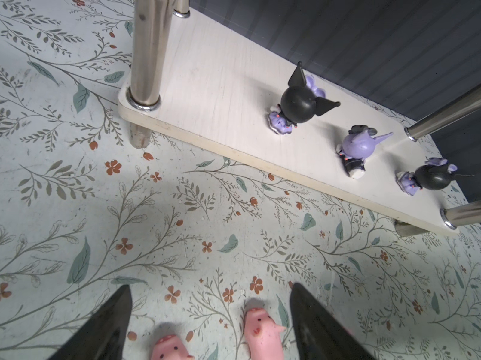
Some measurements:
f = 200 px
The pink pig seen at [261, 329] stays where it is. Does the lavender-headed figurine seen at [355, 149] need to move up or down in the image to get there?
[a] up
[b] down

[b]

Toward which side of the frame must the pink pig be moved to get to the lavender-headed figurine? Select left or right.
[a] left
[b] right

[b]

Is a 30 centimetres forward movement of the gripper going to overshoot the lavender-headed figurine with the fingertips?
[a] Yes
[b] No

[a]

